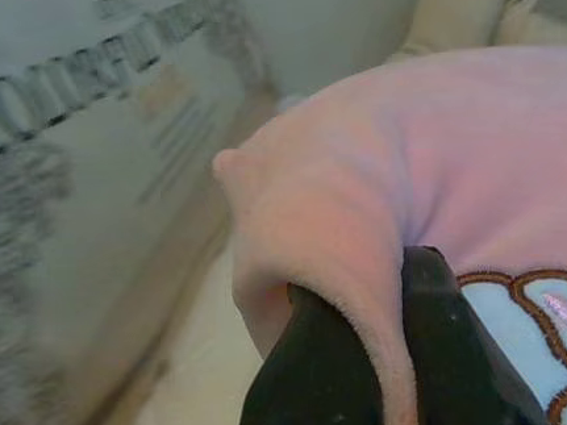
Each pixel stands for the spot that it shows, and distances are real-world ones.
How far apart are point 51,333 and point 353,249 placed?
44.6 centimetres

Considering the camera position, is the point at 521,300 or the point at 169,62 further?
the point at 169,62

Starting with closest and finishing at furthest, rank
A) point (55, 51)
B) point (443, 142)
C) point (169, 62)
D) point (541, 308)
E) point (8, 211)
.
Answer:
point (541, 308)
point (443, 142)
point (8, 211)
point (55, 51)
point (169, 62)

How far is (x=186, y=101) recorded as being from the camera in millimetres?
847

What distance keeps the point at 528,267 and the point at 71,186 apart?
1.654ft

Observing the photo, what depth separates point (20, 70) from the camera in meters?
0.525

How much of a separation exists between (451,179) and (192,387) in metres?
0.491

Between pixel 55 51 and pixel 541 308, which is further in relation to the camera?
pixel 55 51

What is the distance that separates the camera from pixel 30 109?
519 mm

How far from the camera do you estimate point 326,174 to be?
0.096 metres

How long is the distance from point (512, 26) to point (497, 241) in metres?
1.155

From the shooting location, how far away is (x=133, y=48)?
74.7 cm

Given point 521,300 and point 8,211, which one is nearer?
point 521,300

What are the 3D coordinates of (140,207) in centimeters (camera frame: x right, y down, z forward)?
(-16.6, -0.6, 64.8)

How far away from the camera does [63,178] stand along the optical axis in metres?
0.532

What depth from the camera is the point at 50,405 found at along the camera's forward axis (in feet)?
1.438

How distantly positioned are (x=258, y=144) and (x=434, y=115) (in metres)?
0.045

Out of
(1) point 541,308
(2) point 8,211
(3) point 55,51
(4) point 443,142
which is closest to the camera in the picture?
(1) point 541,308

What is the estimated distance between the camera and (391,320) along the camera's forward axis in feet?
0.209

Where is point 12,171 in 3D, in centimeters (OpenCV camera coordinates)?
(-22.5, -3.4, 47.2)

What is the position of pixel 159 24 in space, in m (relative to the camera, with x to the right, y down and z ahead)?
(-0.190, -0.291, 0.852)

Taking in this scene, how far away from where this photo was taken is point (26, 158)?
0.494 metres
